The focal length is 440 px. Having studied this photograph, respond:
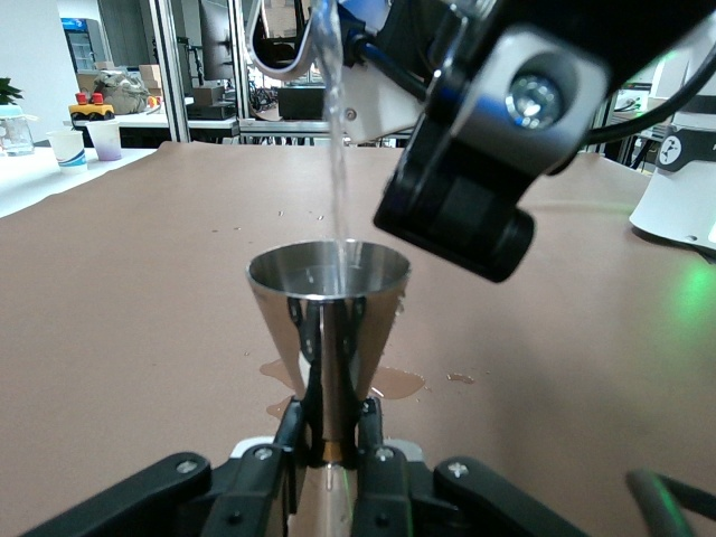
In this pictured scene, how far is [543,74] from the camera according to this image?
0.339ft

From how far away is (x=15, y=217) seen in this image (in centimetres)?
65.3

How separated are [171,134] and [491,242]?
1269mm

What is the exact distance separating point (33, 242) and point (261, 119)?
133.3 cm

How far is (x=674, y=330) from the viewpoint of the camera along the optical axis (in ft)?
1.30

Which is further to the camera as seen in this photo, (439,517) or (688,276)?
(688,276)

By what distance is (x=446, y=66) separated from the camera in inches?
4.97

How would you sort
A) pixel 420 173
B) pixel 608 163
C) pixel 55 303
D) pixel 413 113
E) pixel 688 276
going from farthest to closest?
1. pixel 608 163
2. pixel 688 276
3. pixel 55 303
4. pixel 413 113
5. pixel 420 173

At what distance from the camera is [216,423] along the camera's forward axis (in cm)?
28.6

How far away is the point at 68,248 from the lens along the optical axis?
0.54 meters

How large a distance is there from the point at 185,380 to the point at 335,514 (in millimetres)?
214

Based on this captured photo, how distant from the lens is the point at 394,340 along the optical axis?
377 millimetres

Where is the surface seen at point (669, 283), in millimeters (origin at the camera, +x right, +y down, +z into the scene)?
(345, 12, 482)

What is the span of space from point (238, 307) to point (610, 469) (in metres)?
0.33

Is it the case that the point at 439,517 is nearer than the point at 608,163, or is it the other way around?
the point at 439,517

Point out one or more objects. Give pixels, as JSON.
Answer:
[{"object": "polished metal cone-shaped measuring cup", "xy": [329, 293]}]

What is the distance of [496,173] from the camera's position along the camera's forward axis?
4.84 inches

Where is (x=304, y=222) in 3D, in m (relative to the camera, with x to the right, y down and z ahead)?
(-0.085, -0.077, 0.651)
